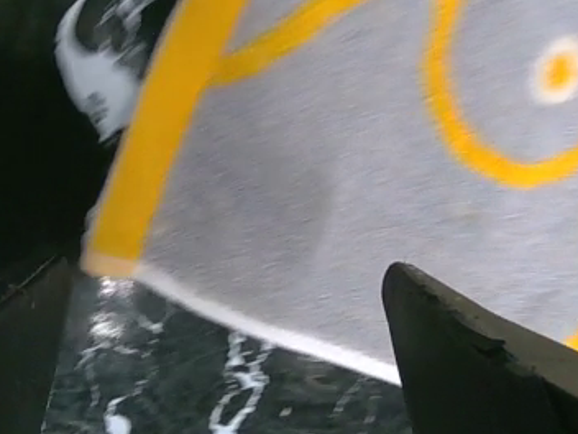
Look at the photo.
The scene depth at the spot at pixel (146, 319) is 17 cm.
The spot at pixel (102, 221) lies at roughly 16 cm from the camera.
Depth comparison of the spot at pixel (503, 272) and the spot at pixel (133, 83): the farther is the spot at pixel (503, 272).
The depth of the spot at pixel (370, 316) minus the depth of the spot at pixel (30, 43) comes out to 6 cm.
